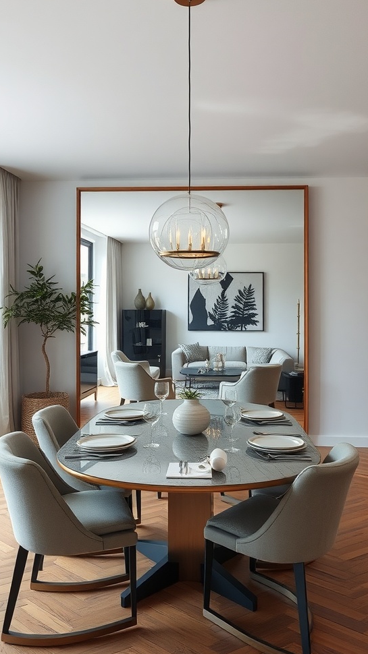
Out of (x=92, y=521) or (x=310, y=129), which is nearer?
(x=92, y=521)

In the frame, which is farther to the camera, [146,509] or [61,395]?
[61,395]

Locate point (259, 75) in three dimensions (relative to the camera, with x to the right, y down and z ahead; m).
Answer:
(0.41, -1.38, 3.19)

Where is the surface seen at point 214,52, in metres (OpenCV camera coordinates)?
(0.15, -1.38, 2.92)

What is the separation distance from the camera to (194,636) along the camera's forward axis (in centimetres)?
228

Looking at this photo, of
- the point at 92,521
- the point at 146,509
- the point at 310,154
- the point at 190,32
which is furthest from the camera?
the point at 310,154

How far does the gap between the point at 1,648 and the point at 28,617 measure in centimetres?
22

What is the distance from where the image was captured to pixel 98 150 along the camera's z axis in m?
4.66

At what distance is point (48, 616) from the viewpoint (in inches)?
95.5

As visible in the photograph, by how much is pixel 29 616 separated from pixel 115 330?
3.42 metres

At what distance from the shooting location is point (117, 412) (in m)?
3.18

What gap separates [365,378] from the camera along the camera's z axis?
5.47 metres

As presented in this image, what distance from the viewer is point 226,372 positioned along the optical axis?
17.8 feet

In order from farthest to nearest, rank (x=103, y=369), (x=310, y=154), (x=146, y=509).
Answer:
(x=103, y=369) → (x=310, y=154) → (x=146, y=509)

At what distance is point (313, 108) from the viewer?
3.69 m

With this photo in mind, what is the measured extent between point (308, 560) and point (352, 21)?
231cm

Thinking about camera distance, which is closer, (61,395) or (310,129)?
(310,129)

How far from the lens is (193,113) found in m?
3.78

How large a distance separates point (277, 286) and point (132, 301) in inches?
55.0

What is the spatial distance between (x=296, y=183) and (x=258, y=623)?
4135 millimetres

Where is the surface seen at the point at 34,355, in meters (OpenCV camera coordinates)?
(-1.47, 0.28, 5.69)

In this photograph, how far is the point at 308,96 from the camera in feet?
11.4

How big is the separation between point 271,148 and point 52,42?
221 centimetres
